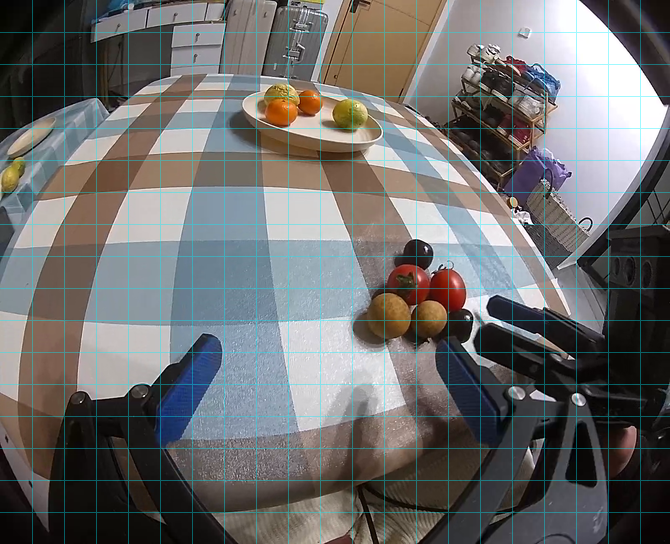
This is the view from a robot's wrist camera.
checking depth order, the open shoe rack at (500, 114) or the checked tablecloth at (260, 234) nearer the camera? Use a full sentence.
From the camera's viewpoint, the closer of the open shoe rack at (500, 114) and the checked tablecloth at (260, 234) is the checked tablecloth.

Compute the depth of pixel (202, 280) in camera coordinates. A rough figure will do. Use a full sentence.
From where the picture was taken, pixel (202, 280) is about 151mm away.

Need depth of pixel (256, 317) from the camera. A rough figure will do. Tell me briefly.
The scene depth at pixel (256, 317) is 148mm.

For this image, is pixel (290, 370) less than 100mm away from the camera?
no

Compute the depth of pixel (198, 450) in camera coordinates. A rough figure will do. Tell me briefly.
In this image, the depth of pixel (198, 450) is roughly 91mm.

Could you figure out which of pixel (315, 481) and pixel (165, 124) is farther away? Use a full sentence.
Looking at pixel (315, 481) and pixel (165, 124), the one further back is pixel (165, 124).

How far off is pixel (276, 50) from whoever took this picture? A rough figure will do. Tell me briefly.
The camera sees pixel (276, 50) at a depth of 1248mm.

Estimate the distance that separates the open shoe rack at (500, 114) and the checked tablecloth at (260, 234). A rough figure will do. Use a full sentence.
Measured point to point, the open shoe rack at (500, 114) and the checked tablecloth at (260, 234) are 1870mm apart.

